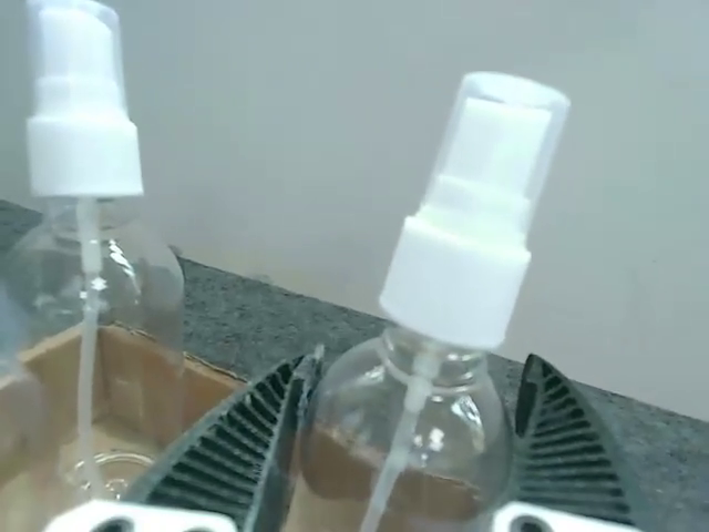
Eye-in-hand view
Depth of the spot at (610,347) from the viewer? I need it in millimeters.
257 millimeters
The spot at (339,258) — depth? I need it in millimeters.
285 millimeters
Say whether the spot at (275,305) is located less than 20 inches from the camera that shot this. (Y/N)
Y
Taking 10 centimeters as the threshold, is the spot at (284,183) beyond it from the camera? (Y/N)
Y
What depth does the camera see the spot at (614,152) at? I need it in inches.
8.8 inches
